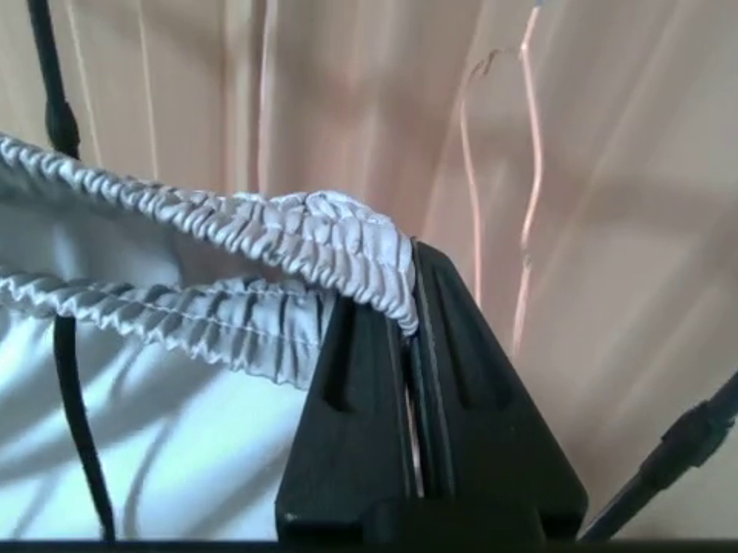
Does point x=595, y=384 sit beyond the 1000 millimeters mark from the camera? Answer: No
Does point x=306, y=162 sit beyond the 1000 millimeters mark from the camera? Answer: No
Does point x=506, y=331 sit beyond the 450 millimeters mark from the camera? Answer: Yes
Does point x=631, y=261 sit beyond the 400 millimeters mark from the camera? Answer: Yes
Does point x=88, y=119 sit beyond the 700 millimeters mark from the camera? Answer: Yes
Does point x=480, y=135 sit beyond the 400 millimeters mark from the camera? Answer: Yes
